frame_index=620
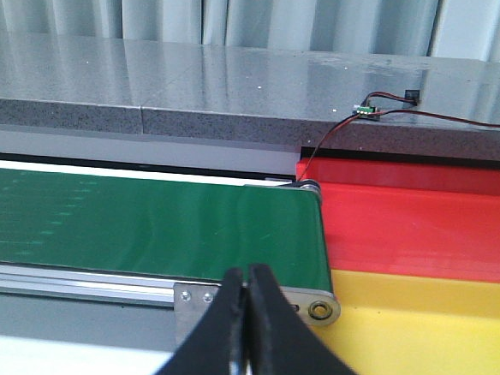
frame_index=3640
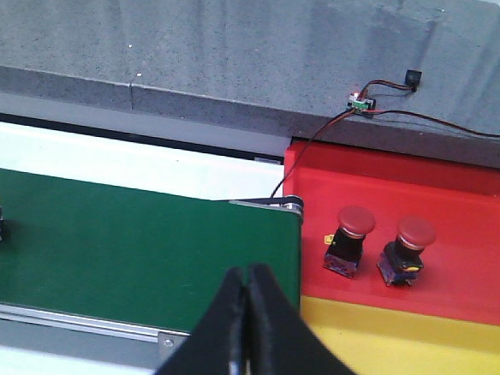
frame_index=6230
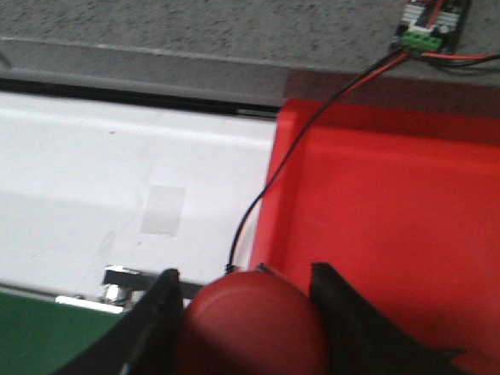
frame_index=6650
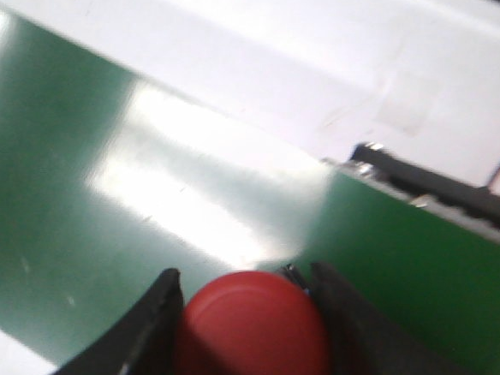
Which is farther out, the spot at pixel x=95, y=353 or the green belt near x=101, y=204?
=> the green belt near x=101, y=204
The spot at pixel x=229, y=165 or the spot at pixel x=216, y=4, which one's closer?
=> The spot at pixel x=229, y=165.
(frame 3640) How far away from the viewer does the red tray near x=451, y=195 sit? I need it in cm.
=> Maybe 59.1 centimeters.
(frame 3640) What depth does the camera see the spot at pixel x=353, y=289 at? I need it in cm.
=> Estimated at 45.7 centimeters.
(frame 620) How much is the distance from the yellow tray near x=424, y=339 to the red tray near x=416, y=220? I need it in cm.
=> 19.8 centimeters or so.
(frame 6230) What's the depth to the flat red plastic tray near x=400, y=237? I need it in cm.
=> I'd estimate 30.8 centimeters.
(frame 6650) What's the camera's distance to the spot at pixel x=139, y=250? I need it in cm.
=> Around 21.6 centimeters.
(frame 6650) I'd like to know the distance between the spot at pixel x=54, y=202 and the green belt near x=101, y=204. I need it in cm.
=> About 2.6 centimeters.
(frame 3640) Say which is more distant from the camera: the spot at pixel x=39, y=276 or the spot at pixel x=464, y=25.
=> The spot at pixel x=464, y=25 is farther.
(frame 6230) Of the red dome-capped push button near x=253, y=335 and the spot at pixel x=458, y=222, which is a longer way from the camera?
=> The spot at pixel x=458, y=222 sits farther back.
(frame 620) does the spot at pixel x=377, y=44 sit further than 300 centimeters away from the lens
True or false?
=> false
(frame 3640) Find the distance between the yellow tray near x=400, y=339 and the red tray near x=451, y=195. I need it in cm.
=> 25.8 centimeters or so.
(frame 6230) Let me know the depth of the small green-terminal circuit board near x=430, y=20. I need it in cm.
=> 24.2 centimeters.
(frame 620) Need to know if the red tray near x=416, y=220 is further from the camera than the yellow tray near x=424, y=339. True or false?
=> true
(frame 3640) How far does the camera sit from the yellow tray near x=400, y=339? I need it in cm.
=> Depth: 41.7 centimeters.
